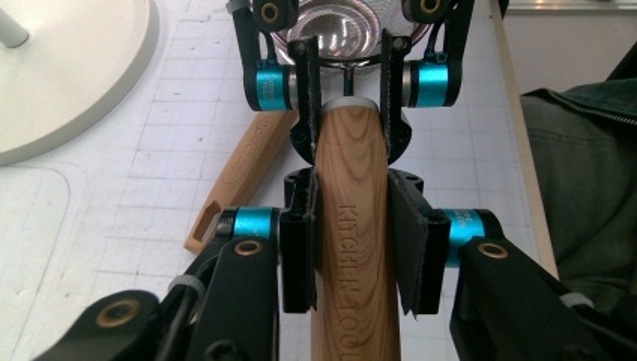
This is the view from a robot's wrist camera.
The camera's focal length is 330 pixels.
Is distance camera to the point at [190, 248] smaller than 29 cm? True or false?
true
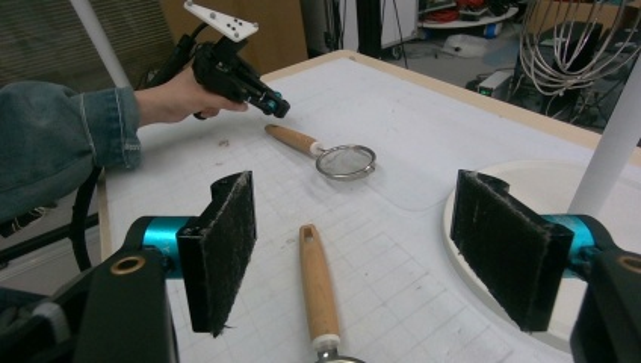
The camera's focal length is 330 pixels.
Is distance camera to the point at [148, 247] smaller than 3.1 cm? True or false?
false
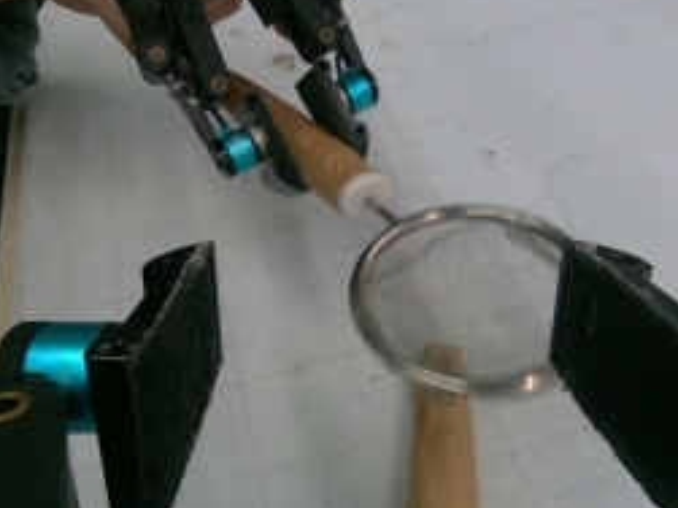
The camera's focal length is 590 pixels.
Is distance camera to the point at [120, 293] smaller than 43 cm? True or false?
true
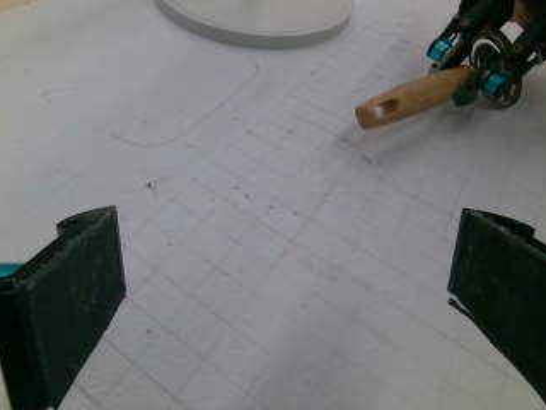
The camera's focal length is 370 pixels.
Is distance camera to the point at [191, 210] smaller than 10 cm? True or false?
false
